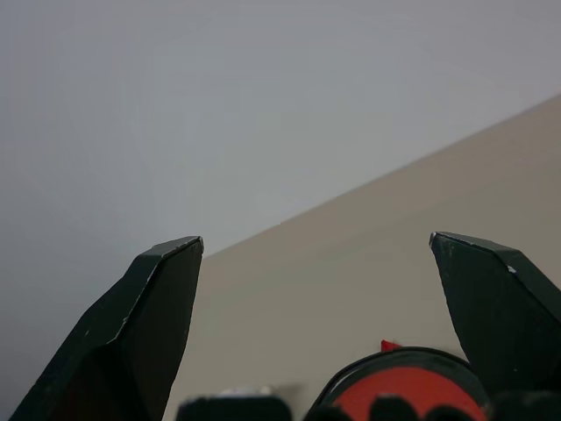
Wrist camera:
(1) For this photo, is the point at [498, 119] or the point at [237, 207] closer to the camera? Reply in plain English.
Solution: Out of the point at [498, 119] and the point at [237, 207], closest to the camera is the point at [498, 119].
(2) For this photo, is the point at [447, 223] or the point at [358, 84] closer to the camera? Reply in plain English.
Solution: Out of the point at [447, 223] and the point at [358, 84], closest to the camera is the point at [447, 223].
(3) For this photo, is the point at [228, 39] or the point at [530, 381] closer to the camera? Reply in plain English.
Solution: Out of the point at [228, 39] and the point at [530, 381], closest to the camera is the point at [530, 381].
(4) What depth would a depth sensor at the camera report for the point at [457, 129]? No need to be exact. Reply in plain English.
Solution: The image puts the point at [457, 129] at a depth of 57cm.
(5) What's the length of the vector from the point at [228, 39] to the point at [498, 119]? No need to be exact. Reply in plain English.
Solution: The Euclidean distance from the point at [228, 39] to the point at [498, 119] measures 45cm.
